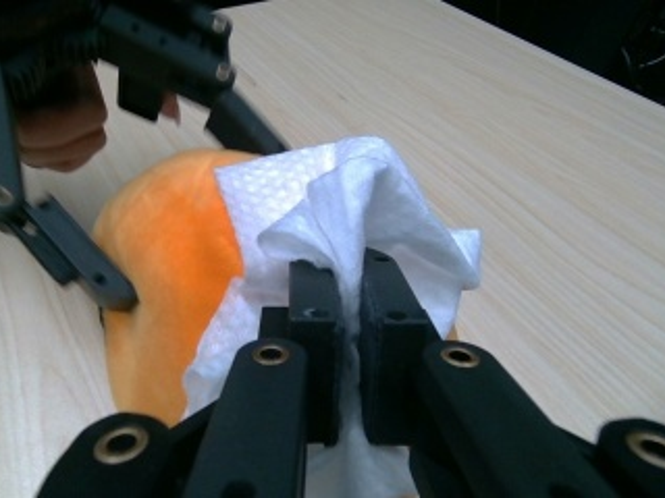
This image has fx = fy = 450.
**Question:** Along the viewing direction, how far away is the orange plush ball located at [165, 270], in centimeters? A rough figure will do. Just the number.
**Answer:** 11

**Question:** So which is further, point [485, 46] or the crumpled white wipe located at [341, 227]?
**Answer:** point [485, 46]

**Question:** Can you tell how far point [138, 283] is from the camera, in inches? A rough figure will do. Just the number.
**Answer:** 5

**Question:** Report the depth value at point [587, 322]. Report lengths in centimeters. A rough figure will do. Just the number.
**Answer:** 26

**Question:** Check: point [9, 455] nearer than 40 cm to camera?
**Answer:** yes

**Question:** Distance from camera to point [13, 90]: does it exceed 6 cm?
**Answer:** yes

